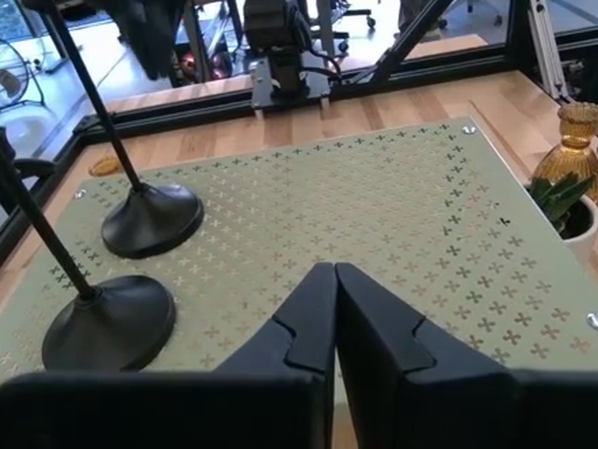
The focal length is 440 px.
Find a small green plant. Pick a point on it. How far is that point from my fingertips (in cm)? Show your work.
Where the fingertips would meet: pixel (336, 286), depth ≈ 11.0 cm
Small green plant: pixel (556, 197), depth ≈ 33.1 cm
Forward = object depth − fingertip depth = 33.1 − 11.0 = 22.1 cm
Right of the fingertips ≈ 18.8 cm
Down from the fingertips ≈ -2.8 cm
Straight-line distance = √(forward² + right² + down²) = √(22.1² + 18.8² + (-2.8)²) = 29.1 cm
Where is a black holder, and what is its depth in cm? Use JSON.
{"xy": [155, 220], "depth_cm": 28.5}
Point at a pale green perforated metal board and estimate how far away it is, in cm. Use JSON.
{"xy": [403, 202], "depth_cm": 27.7}
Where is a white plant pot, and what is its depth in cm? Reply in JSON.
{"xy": [583, 239], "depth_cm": 31.6}
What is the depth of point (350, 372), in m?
0.087
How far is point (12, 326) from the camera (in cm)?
25.0
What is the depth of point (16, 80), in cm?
356.2
